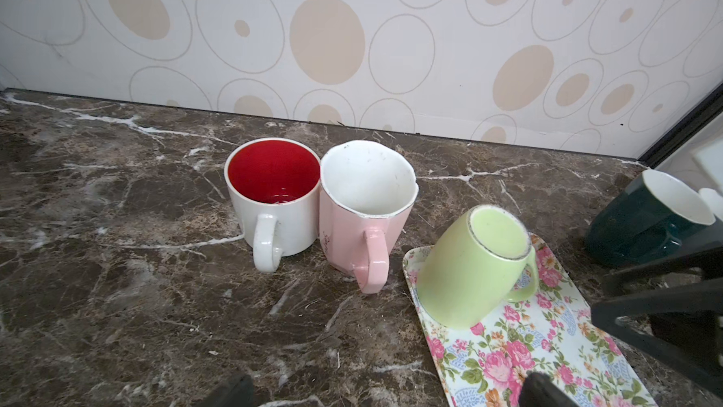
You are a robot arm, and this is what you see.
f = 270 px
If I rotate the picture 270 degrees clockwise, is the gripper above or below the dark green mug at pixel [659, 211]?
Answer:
Below.
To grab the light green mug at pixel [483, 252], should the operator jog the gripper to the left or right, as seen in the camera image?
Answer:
Right.
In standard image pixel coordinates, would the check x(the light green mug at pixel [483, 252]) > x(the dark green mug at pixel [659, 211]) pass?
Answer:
No.
